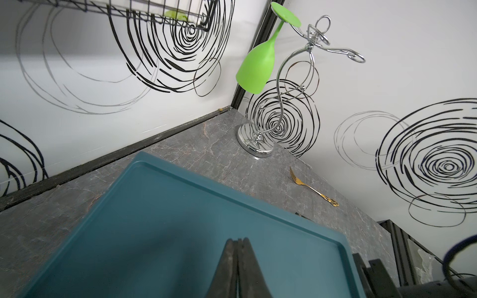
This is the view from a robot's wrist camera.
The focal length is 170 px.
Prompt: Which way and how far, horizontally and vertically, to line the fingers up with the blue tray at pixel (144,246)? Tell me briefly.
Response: You'd go 5.7 centimeters to the left and 0.7 centimeters down.

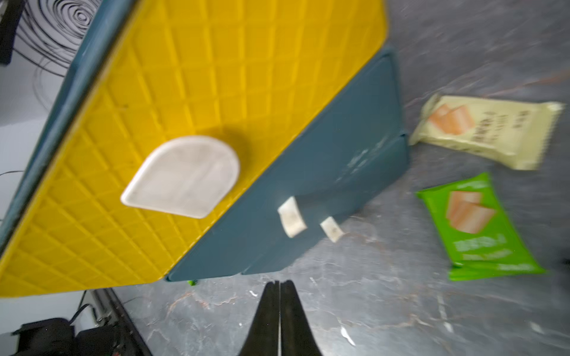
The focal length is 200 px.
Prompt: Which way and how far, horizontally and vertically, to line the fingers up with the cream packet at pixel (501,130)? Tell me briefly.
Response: You'd go 18.0 centimeters to the right and 4.7 centimeters up.

